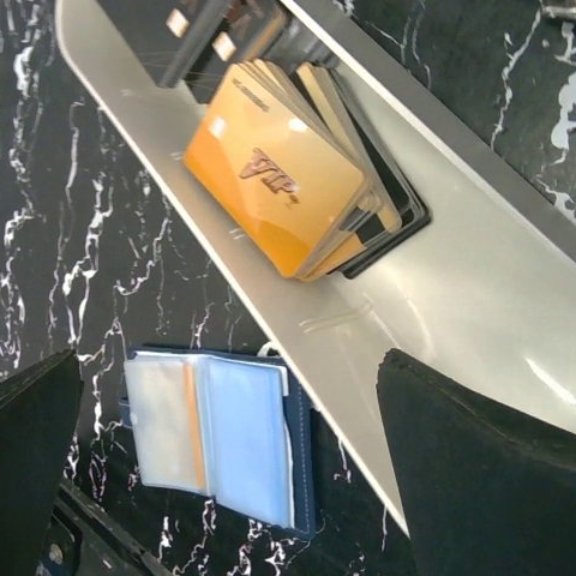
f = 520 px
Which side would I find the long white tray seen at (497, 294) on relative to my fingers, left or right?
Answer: right
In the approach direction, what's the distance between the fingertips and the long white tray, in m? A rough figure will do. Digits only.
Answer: 0.06
